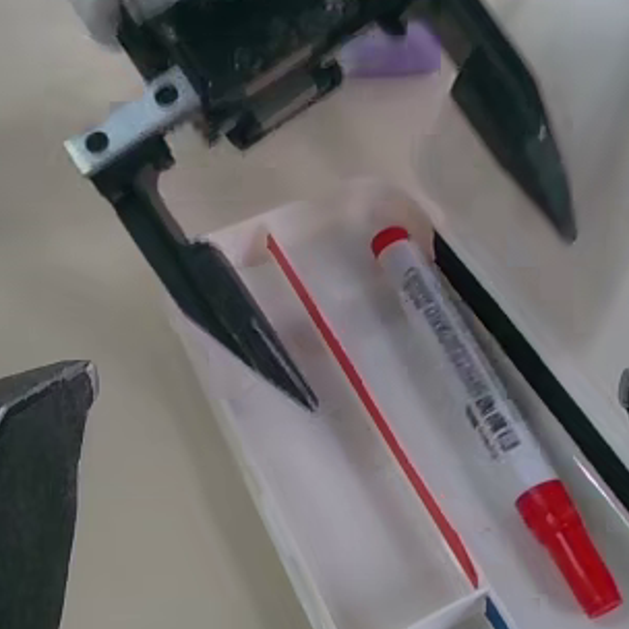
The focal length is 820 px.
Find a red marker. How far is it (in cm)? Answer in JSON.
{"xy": [545, 505], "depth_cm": 20.4}
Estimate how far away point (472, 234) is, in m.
0.255
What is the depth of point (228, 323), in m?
0.195
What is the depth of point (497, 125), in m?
0.205
